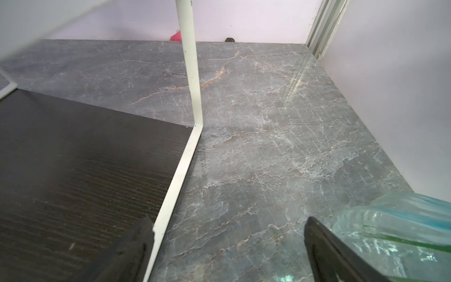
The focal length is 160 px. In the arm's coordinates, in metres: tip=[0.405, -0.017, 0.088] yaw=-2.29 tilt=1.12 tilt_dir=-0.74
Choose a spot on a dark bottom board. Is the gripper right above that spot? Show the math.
Dark bottom board: at (90, 161)
Spot straight below the gripper: (223, 242)
Error right in the picture ~ -0.156 m
Error up in the picture ~ 0.072 m
Picture right, in the arm's axes = (cos(yaw), sin(yaw)) = (cos(-2.29), sin(-2.29)) = (-0.659, -0.752)
Picture up, in the arm's axes = (-sin(yaw), cos(yaw)) = (0.752, -0.659)
Move = error right * picture right + error up * picture up = -0.156 * (-0.659, -0.752) + 0.072 * (0.752, -0.659) = (0.157, 0.070) m
Target = tip + move = (0.405, -0.017) + (0.157, 0.070) = (0.562, 0.053) m
Distance to move = sqrt(0.157**2 + 0.070**2) = 0.172 m
Lined up (within 0.02 m)? 0.172 >= 0.02, so no
